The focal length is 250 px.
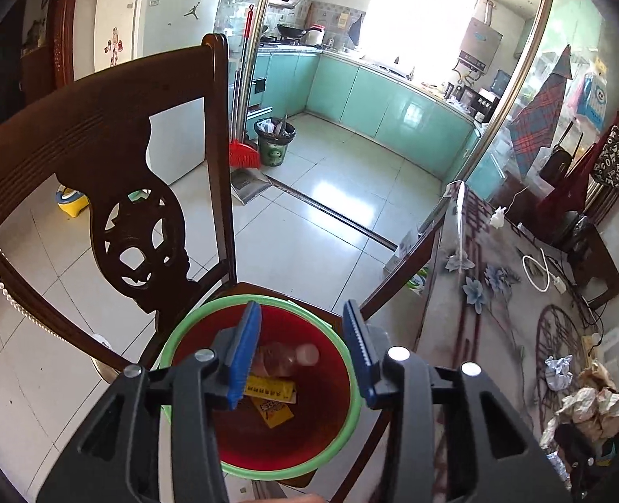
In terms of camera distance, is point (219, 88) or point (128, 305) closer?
point (219, 88)

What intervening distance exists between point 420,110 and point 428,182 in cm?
72.3

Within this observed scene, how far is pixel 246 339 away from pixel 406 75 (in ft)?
9.469

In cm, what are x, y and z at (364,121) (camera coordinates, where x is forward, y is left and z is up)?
(232.7, -58.0, 135.8)

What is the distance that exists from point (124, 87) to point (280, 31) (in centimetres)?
251.4

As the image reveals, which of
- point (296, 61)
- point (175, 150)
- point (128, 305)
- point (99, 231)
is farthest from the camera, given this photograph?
point (296, 61)

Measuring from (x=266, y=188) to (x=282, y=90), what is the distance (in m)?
1.082

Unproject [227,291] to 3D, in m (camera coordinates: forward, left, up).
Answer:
(0.593, 0.202, -0.099)

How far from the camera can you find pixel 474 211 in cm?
49.9

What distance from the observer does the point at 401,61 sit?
1977 mm

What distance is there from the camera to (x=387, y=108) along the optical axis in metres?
2.127

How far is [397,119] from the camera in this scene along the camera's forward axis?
7.062 ft

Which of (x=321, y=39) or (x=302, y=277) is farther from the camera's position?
(x=321, y=39)

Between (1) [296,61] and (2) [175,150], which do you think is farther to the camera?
(1) [296,61]

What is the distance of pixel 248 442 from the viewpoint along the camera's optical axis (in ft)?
1.053

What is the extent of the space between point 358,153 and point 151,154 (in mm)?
1740

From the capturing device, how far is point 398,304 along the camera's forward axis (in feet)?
4.033

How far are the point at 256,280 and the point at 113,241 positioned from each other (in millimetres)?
884

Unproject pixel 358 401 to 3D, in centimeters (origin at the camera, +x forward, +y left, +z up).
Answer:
(26.1, -6.0, -18.1)

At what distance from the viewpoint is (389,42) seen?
1951mm

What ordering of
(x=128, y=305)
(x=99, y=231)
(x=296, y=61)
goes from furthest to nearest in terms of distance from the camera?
(x=296, y=61) > (x=128, y=305) > (x=99, y=231)

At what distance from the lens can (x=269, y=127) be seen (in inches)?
58.32

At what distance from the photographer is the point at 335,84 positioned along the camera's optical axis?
216.2cm
